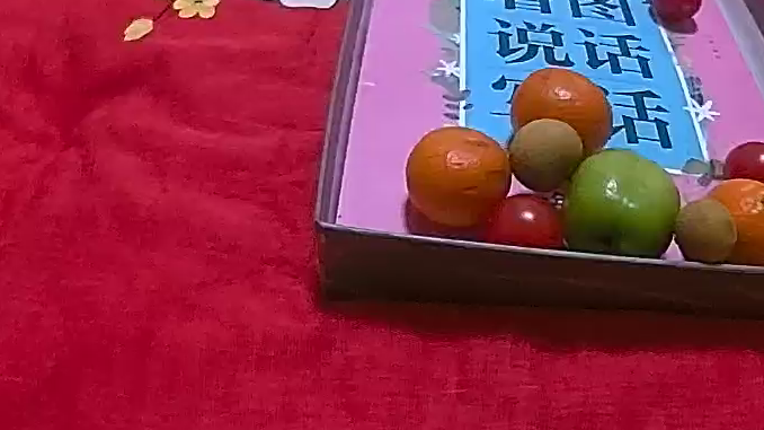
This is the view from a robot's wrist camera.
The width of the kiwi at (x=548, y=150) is 2.6 cm.
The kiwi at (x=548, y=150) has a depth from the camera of 25.3 cm.
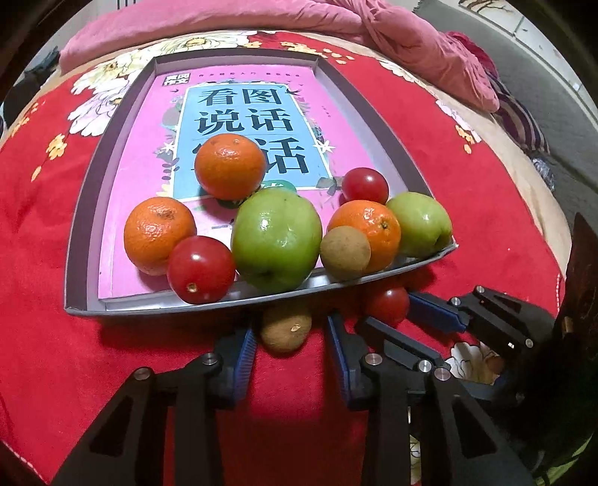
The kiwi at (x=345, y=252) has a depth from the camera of 9.2 cm.
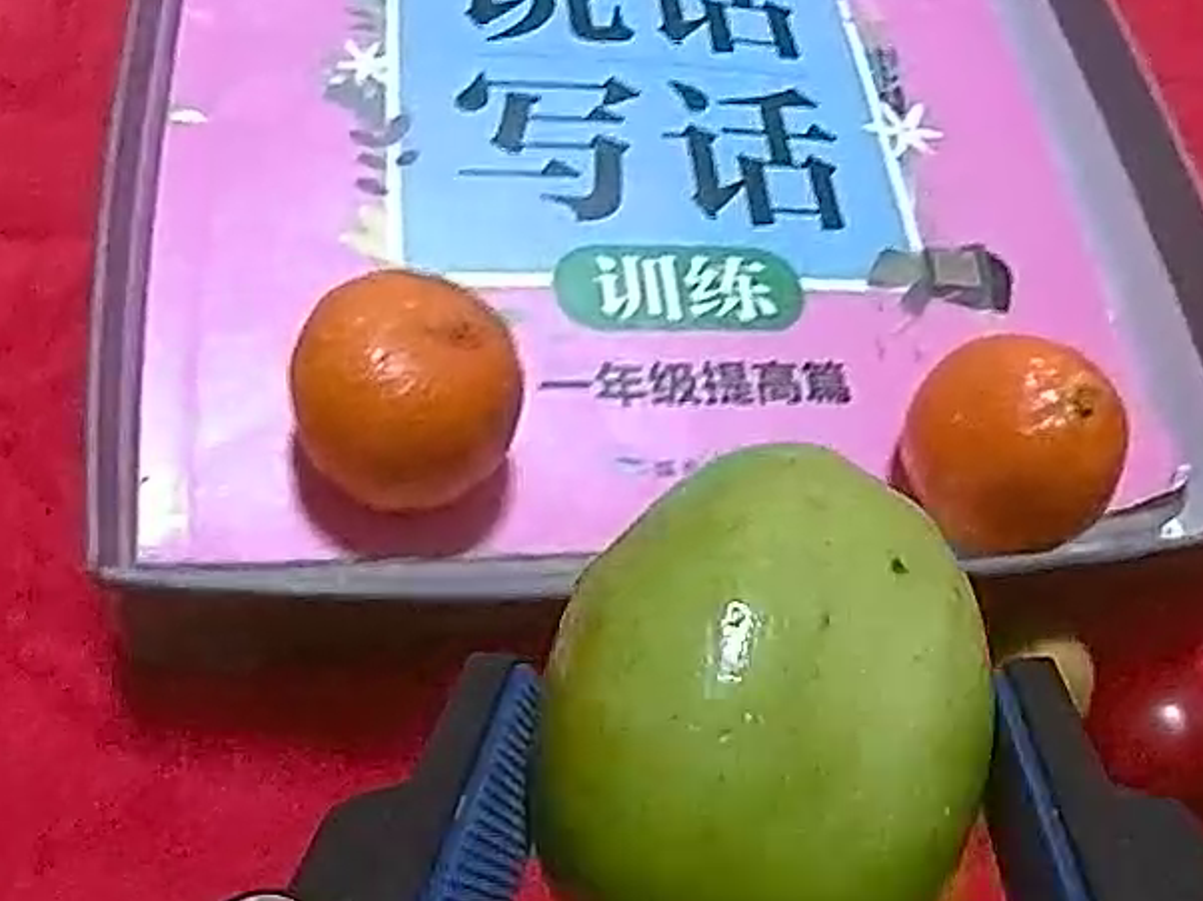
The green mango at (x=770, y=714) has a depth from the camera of 9.8 cm.
